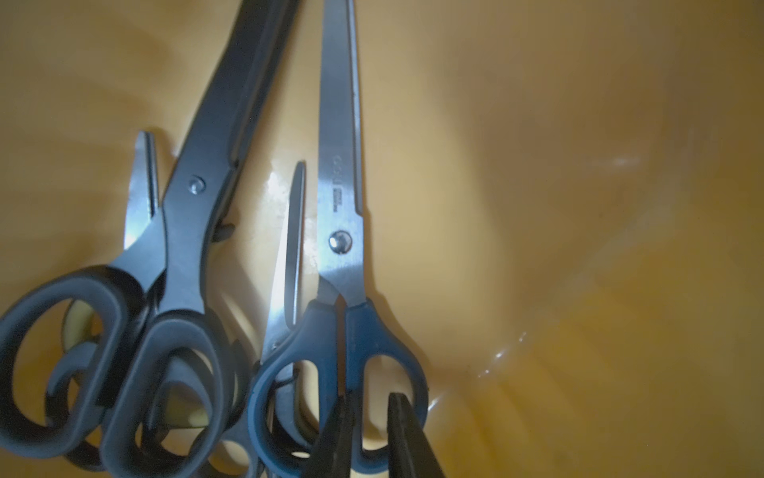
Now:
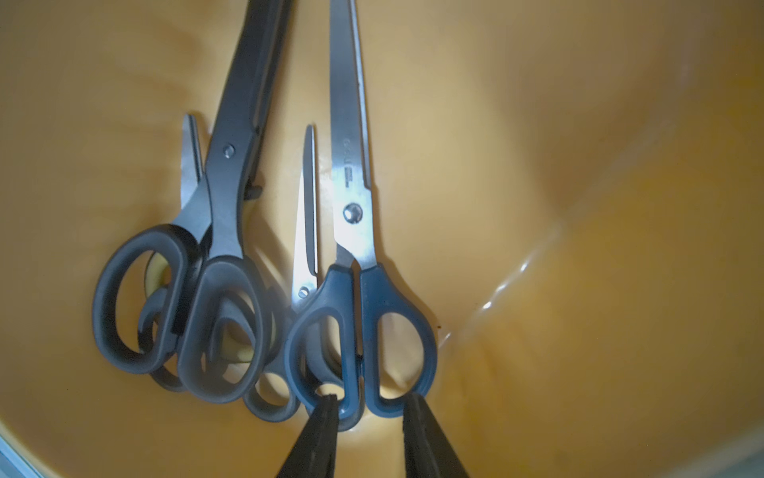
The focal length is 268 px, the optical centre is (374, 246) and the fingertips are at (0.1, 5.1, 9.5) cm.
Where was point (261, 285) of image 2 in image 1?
[224, 342]
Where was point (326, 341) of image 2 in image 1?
[300, 404]
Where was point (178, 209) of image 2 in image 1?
[120, 248]
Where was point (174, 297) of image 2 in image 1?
[104, 360]
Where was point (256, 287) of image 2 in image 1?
[217, 347]
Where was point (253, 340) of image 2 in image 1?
[209, 407]
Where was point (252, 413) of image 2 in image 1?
out of view
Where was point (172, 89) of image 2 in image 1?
[130, 103]
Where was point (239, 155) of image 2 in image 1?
[210, 191]
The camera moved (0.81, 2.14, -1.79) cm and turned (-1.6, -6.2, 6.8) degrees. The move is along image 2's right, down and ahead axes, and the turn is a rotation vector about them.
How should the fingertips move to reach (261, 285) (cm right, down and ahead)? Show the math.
Match in image 1: (224, 342)
Lens distortion: small
Without the rotation = (224, 342) rotated by (1.6, 6.2, -6.8) degrees = (272, 344)
Disparity in y = 344 - 285 = 59 px
Pixels from centre = 344 - 246 = 98 px
Depth = (focal length * move down - pixels from centre * move ahead) / disparity = (268 * 2.14 - 98 * (-1.79)) / 59 = (573.52 - (-175.42)) / 59 = 748.94 / 59 = 12.7 cm
Right of the camera ~ -5.3 cm
Down from the camera ~ 1.7 cm
From the fingertips = (right, down, depth) - fingertips = (-5.3, 1.7, 12.7) - (0.1, 5.1, 9.5) = (-5.4, -3.4, 3.2) cm
Would closing now pinch that exact spot? no
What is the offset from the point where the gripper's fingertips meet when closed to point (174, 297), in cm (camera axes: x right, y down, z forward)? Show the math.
Match in image 1: (104, 360)
Lens distortion: small
Without the rotation = (104, 360) rotated by (1.6, 6.2, -6.8) degrees = (172, 368)
Disparity in y = 368 - 297 = 71 px
Pixels from centre = 368 - 246 = 122 px
Depth = (focal length * move down - pixels from centre * move ahead) / disparity = (268 * 2.14 - 122 * (-1.79)) / 71 = (573.52 - (-218.38)) / 71 = 791.9 / 71 = 11.2 cm
Right of the camera = (x - centre x) * depth / focal length = (174 - 374) * 11.2 / 268 = -8.4 cm
Down from the camera = (y - centre y) * depth / focal length = (297 - 246) * 11.2 / 268 = 2.1 cm
From the fingertips = (right, down, depth) - fingertips = (-8.4, 2.1, 11.2) - (0.1, 5.1, 9.5) = (-8.5, -3.0, 1.7) cm
Would closing now pinch that exact spot? no
